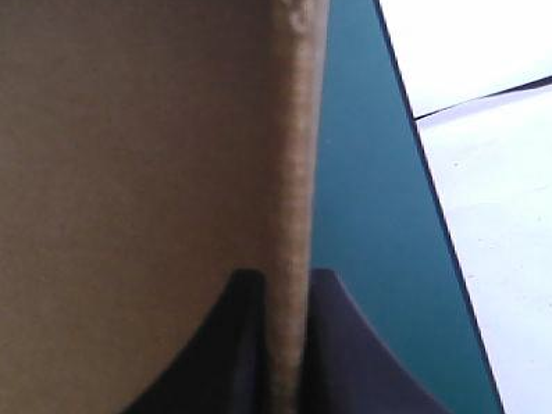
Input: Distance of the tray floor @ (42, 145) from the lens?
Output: 17.9 centimetres from the camera.
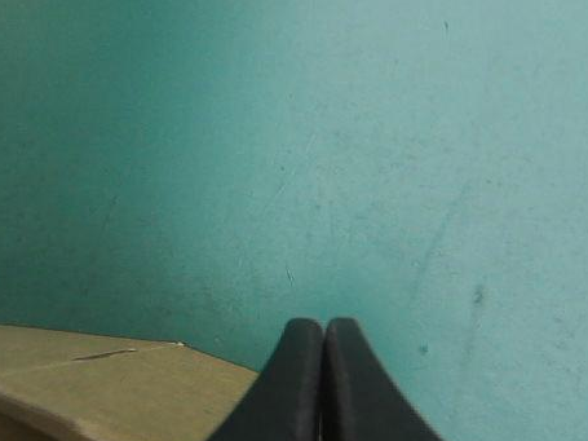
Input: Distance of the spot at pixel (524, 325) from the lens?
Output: 30.9 centimetres from the camera.
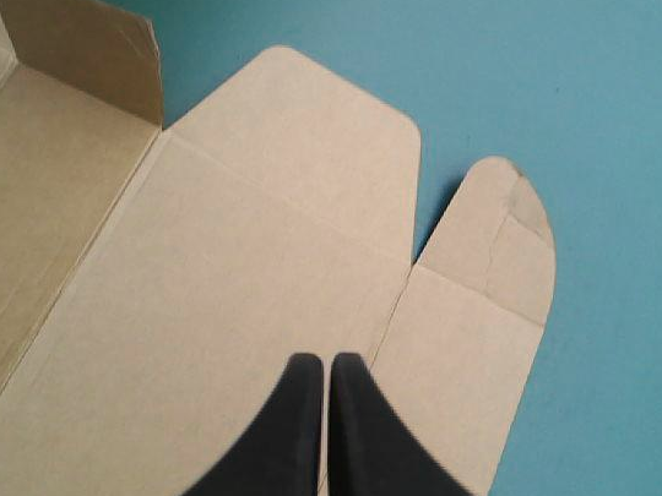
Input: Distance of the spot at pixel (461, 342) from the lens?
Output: 40.0 centimetres from the camera.
